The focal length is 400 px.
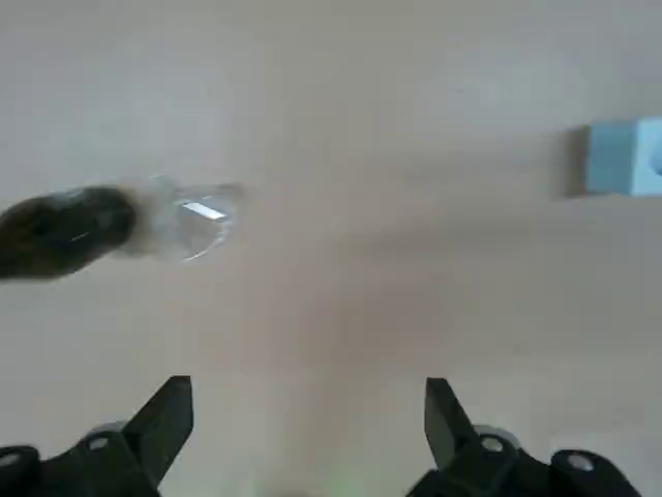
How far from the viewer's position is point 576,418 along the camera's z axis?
26.56 inches

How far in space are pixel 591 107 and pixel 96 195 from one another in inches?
25.76

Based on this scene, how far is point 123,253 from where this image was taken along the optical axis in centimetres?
55.0

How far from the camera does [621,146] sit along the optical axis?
0.505 metres

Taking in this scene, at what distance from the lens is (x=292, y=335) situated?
59.9 centimetres

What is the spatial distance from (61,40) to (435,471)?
0.610 m

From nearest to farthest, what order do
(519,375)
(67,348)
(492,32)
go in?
(492,32)
(67,348)
(519,375)

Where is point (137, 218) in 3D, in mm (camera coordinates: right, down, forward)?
(-262, -47, 534)

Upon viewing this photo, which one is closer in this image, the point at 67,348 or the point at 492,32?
the point at 492,32

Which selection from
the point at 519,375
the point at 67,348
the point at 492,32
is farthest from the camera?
the point at 519,375

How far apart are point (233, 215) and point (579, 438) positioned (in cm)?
68.7

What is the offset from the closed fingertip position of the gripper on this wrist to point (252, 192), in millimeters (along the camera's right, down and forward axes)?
(-100, -135, 386)

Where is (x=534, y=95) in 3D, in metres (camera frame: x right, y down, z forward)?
(0.271, -0.213, 0.536)

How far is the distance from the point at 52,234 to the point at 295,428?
0.446 meters

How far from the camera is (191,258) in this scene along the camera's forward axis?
559mm

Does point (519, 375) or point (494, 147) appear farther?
point (519, 375)

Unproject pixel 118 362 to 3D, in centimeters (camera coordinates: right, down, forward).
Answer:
(-31.8, 16.1, 59.0)

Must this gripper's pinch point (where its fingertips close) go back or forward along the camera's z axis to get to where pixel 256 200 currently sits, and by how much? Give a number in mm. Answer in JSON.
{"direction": "forward", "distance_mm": 389}

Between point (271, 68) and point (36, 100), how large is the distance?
0.294 m

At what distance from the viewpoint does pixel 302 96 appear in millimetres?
516

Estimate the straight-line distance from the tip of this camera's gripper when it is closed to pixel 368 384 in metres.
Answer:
0.501

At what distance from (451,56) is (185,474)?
0.742 metres

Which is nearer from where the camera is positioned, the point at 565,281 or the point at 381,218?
the point at 381,218

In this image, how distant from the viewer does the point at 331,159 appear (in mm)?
539

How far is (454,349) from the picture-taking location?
0.624m

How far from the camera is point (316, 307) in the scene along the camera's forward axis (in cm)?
59.0

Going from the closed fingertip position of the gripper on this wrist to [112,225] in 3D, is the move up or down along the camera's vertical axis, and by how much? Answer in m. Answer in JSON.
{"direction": "up", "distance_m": 0.084}
